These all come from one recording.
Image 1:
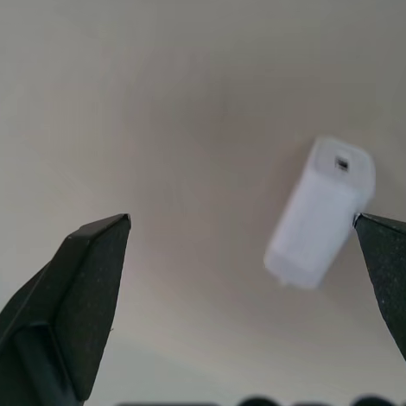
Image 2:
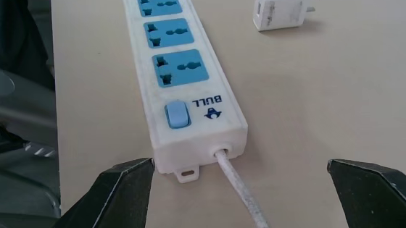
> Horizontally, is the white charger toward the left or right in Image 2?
right
